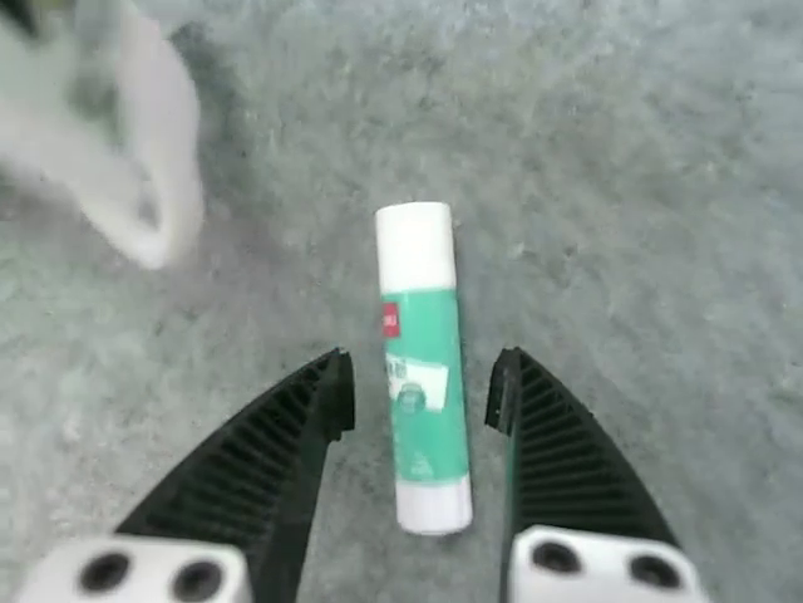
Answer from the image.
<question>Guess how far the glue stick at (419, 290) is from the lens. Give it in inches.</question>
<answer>5.7 in.</answer>
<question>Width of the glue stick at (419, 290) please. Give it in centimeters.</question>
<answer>2.0 cm.</answer>
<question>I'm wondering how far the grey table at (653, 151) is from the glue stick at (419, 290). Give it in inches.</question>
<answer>2.8 in.</answer>
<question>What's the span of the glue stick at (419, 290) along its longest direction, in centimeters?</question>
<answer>8.5 cm.</answer>
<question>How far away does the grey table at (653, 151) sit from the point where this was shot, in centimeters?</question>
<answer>14.8 cm.</answer>
